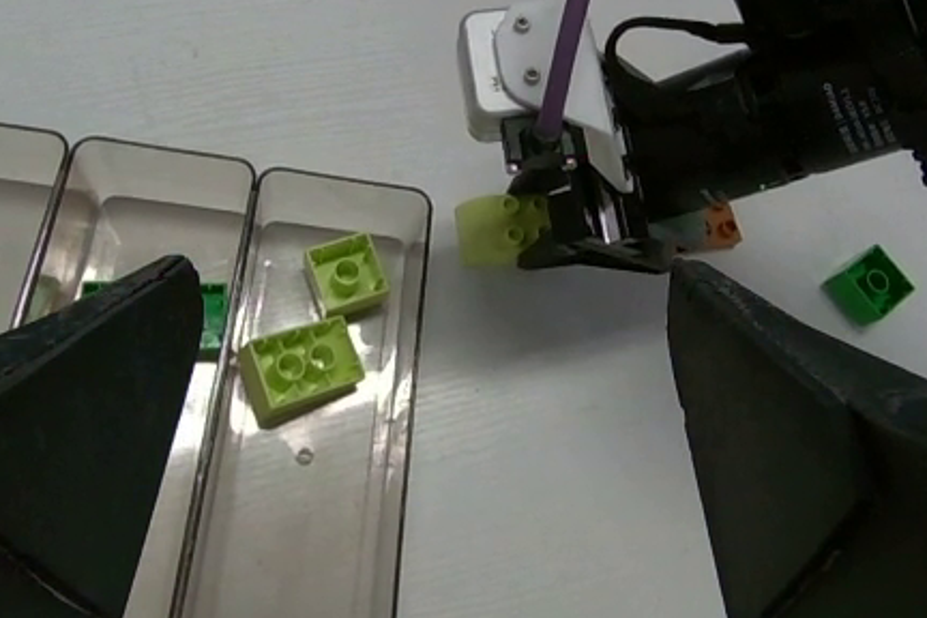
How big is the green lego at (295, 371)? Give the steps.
Physical size ≈ 5.2 cm
Edge pixels: (247, 389), (356, 349)
Size in pixels = √((356 - 247)² + (389 - 349)²) = 116 px
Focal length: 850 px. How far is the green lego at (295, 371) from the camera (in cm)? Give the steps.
Distance from the camera = focal length · physical size / size in pixels = 850 · 5.2 / 116 = 38.1 cm
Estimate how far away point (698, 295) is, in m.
0.130
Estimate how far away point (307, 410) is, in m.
0.390
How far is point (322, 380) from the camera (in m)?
0.383
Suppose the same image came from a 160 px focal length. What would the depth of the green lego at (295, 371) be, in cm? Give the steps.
Distance from the camera = focal length · physical size / size in pixels = 160 · 5.2 / 116 = 7.2 cm
